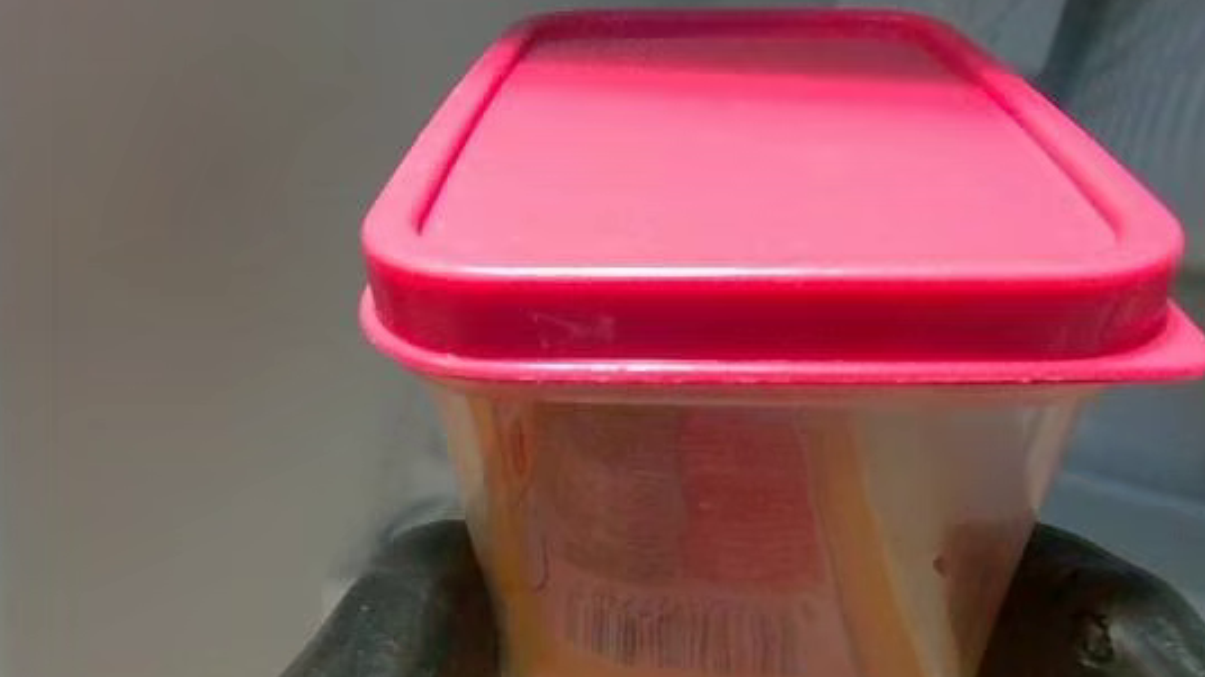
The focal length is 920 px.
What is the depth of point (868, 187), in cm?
7.8
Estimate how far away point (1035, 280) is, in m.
0.06
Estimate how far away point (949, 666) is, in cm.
9.0
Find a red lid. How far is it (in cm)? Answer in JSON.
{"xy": [646, 199], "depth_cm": 7.4}
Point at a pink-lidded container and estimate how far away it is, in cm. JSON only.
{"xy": [760, 300], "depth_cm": 6.1}
